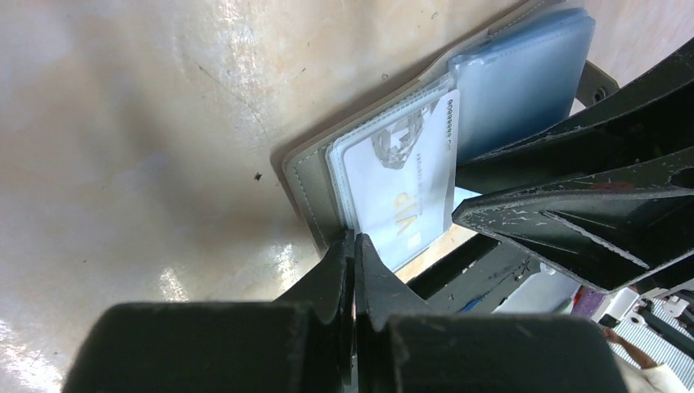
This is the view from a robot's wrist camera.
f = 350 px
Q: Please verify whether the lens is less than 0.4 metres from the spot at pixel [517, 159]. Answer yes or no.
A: yes
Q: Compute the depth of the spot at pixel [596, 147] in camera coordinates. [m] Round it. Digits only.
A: 0.16
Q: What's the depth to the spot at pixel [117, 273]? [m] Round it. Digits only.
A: 0.10
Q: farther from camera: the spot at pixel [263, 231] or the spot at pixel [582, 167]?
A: spot at pixel [582, 167]
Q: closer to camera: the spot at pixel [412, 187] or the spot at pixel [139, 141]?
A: spot at pixel [139, 141]
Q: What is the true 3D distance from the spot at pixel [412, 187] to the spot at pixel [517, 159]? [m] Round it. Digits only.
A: 0.05
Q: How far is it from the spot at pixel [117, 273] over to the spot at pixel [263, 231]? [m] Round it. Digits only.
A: 0.04
